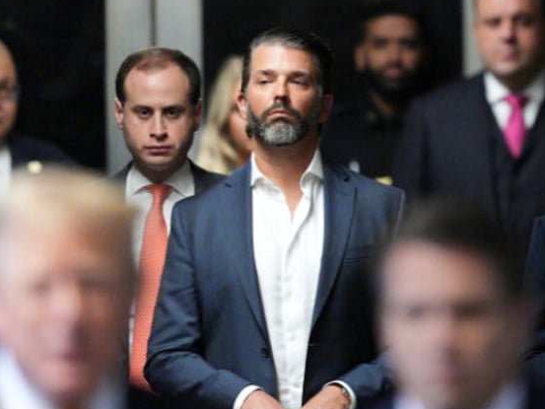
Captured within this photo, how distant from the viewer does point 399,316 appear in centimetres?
578

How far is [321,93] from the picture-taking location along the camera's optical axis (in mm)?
11255

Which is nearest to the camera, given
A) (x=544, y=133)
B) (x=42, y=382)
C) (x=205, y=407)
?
(x=42, y=382)

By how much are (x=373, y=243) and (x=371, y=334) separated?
0.25m

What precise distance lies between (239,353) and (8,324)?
16.4 feet

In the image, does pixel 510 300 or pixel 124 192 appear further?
pixel 124 192

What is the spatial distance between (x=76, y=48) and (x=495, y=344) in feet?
33.4

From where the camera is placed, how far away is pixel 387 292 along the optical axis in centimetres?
583

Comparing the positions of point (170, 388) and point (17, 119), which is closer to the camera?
point (170, 388)

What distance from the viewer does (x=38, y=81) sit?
51.4 ft

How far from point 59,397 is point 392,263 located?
1.77 feet

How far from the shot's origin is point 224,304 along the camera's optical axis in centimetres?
1082

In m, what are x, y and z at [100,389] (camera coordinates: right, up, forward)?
(-0.26, -0.28, 5.86)

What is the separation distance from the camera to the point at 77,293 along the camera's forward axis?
5.72 m

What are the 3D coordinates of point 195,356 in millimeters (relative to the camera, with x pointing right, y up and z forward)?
(-209, -413, 10622)

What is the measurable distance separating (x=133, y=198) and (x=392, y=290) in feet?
19.9

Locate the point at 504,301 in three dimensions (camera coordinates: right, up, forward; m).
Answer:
(0.34, -0.14, 5.77)

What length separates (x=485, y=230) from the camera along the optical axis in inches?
231

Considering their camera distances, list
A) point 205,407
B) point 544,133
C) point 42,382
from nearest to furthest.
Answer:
point 42,382, point 205,407, point 544,133

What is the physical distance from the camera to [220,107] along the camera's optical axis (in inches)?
555

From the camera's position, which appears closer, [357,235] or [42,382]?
[42,382]

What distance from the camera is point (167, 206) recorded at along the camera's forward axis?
11.9 meters

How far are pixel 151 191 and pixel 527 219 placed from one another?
6.31 ft
